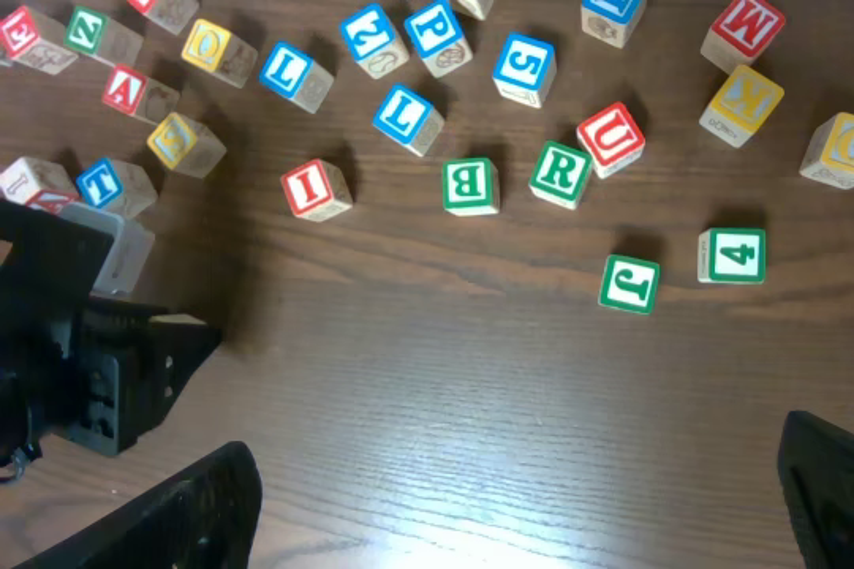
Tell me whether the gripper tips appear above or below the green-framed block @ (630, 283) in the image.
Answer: Below
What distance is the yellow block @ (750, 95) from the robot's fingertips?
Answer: Approx. 275 millimetres
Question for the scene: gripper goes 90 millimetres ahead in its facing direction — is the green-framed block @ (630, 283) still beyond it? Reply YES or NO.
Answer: YES
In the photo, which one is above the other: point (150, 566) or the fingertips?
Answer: The fingertips
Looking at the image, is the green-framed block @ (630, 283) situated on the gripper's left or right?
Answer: Right
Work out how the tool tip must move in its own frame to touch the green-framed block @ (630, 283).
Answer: Right 73 millimetres, down 53 millimetres and forward 198 millimetres
